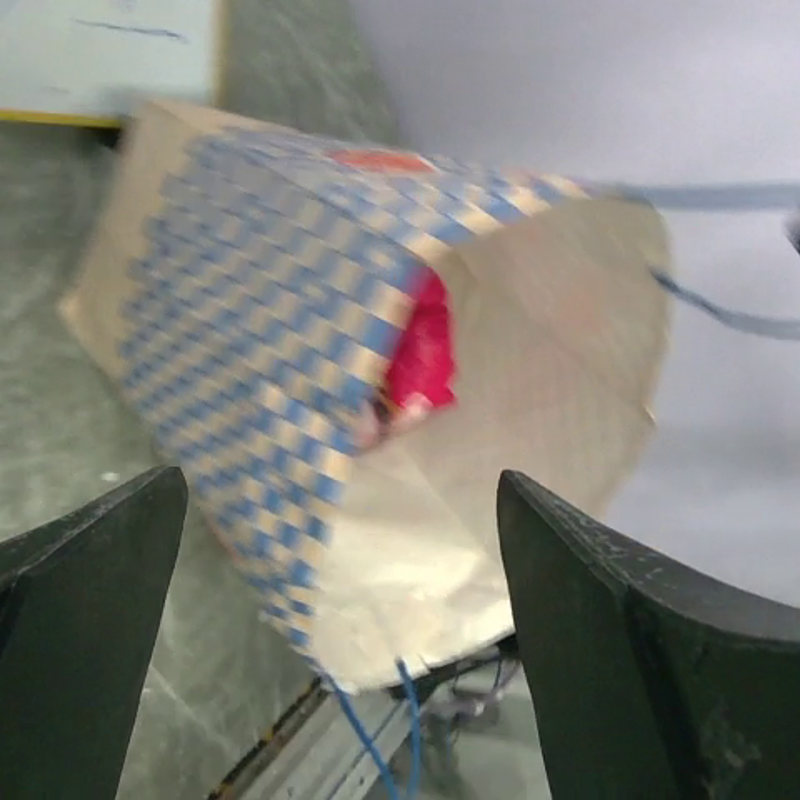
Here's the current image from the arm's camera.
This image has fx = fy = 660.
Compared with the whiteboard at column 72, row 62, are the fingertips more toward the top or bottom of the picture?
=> Bottom
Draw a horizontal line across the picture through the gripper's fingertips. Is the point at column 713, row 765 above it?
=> No
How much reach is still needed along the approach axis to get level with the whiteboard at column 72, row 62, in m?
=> About 0.35 m
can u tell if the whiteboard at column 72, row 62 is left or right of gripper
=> Left
